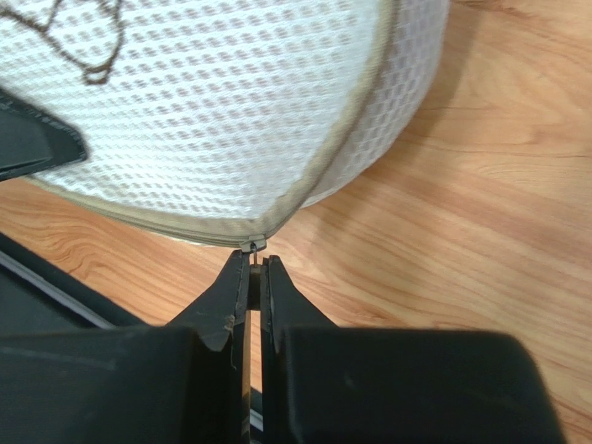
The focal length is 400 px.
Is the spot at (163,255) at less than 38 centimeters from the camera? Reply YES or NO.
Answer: YES
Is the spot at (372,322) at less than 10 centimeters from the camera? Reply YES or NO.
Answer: NO
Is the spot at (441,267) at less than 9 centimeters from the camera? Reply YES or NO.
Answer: NO
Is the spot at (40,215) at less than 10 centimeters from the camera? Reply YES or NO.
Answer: NO
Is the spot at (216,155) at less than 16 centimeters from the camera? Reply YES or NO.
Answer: YES
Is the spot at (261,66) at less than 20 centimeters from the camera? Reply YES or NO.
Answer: YES
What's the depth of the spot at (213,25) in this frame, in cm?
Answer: approximately 10.8 centimeters
